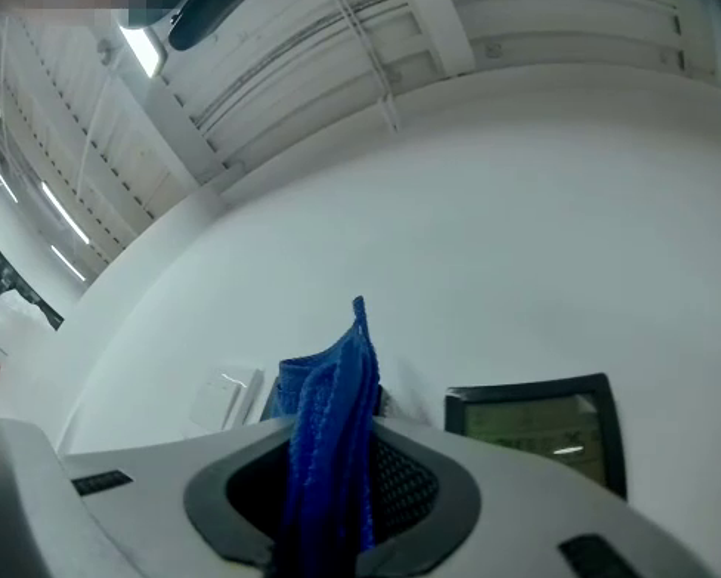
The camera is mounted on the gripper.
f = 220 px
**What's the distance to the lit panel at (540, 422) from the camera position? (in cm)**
7.6 cm or so.

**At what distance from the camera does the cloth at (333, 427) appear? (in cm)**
The cloth at (333, 427) sits about 7.8 cm away.

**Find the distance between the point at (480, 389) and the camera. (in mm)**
The camera is 99 mm from the point at (480, 389).

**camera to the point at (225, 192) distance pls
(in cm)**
Roughly 133.2 cm from the viewpoint.

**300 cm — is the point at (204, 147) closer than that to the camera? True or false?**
True

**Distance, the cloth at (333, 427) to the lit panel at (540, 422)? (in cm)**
Close to 9.3 cm.

